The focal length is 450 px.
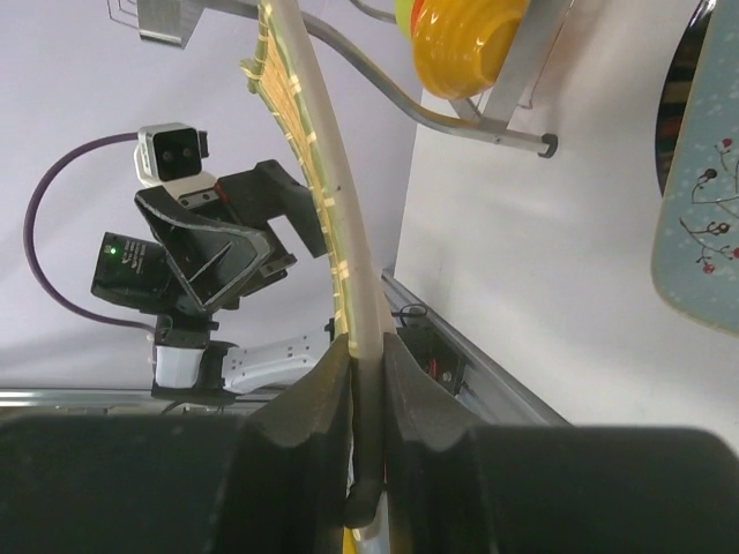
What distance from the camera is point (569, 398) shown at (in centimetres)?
39.4

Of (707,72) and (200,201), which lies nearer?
(707,72)

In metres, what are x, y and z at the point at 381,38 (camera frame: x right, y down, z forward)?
(0.019, -0.445, 0.813)

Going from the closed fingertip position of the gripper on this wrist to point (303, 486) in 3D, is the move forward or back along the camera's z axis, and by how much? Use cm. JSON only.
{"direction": "back", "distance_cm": 9.8}

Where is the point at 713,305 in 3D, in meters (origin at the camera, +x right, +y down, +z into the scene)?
(0.169, 0.011, 0.221)

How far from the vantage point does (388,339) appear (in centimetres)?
12.3

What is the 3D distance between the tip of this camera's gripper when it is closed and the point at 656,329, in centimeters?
26.1

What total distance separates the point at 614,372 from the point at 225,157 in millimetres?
695

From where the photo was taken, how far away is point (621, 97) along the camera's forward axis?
1.178 ft

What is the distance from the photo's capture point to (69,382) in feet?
2.637

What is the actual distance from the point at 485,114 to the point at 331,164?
350mm

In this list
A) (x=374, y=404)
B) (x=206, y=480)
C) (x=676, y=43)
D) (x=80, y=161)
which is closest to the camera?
(x=206, y=480)

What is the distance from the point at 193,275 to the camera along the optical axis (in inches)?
12.60

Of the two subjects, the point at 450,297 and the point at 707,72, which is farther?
the point at 450,297

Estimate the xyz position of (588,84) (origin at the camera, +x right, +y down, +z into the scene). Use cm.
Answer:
(19.4, -17.7, 39.8)

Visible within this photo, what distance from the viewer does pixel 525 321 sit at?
46.4 centimetres

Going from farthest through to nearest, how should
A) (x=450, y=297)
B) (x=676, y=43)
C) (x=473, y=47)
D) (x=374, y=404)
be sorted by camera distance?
(x=450, y=297) → (x=473, y=47) → (x=676, y=43) → (x=374, y=404)

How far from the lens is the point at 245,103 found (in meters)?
0.780

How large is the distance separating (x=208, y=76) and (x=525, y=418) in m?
0.716

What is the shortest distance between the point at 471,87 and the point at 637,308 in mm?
240

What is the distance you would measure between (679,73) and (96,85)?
30.82 inches

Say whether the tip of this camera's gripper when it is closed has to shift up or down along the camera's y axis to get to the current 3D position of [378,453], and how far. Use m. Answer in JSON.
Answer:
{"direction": "down", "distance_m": 0.021}

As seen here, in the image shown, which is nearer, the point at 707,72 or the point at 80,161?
the point at 707,72

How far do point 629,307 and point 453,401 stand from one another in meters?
0.314

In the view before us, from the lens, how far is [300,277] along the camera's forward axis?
0.904 m

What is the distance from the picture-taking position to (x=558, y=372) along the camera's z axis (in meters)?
0.411

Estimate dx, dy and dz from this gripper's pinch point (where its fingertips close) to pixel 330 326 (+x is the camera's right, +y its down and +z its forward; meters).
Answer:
(-0.054, 0.041, 0.467)
